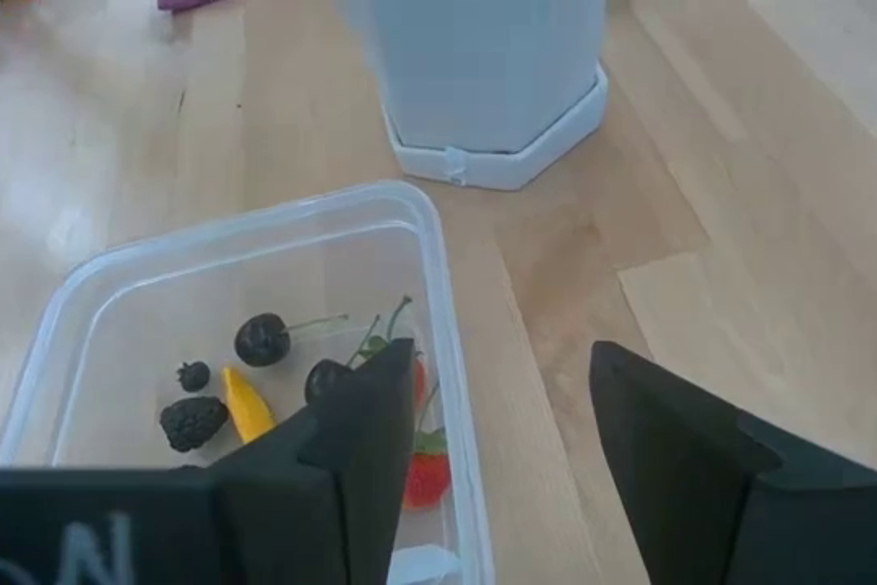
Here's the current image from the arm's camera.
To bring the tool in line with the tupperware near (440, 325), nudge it left.
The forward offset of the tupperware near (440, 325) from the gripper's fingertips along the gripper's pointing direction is 53 millimetres.
